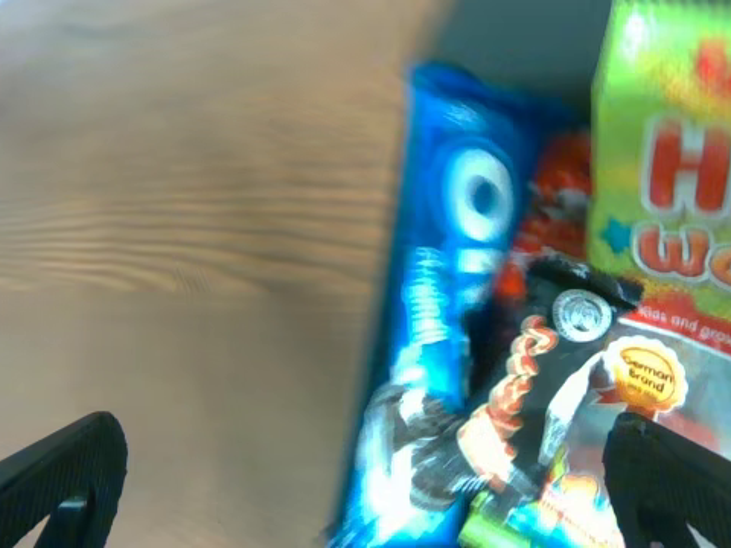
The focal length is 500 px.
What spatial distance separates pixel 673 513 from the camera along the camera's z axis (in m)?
0.078

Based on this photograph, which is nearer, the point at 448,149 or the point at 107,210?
the point at 448,149

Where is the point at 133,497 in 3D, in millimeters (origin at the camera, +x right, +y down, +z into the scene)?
(-176, 170, 372)

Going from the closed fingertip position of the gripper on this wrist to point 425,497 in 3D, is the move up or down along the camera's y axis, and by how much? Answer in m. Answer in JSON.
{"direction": "down", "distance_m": 0.039}

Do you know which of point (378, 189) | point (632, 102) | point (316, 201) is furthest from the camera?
point (316, 201)

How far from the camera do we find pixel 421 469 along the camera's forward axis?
0.162 metres

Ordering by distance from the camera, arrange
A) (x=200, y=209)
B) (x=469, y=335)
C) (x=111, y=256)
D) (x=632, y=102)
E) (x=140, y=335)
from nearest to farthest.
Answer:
(x=632, y=102) → (x=469, y=335) → (x=200, y=209) → (x=140, y=335) → (x=111, y=256)

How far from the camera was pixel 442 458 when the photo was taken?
0.159 m

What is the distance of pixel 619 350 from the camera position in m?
0.146

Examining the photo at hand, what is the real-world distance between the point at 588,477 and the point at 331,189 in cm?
20.5

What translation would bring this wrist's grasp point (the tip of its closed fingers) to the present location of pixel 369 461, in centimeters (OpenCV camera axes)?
(0.2, 3.1, 7.8)

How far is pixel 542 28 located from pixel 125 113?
0.335 m

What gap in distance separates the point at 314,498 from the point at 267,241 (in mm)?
159

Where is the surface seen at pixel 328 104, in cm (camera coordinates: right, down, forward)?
(-2.3, -10.4, 30.1)

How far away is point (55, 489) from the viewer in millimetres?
75

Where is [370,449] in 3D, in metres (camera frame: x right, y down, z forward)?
(0.002, 0.062, 0.173)

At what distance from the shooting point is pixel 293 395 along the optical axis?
0.986 feet

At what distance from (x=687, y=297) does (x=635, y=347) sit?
0.020m

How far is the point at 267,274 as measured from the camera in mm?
317

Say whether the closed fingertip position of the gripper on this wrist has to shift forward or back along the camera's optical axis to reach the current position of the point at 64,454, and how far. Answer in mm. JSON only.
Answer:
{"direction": "back", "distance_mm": 18}

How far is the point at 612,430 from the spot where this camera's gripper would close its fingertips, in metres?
0.048

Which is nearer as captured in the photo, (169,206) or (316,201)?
(316,201)

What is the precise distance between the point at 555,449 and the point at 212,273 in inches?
10.23

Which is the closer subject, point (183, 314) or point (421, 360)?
point (421, 360)

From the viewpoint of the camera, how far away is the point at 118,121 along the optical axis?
41.5 centimetres

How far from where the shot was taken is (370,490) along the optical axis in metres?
0.171

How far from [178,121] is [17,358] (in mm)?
299
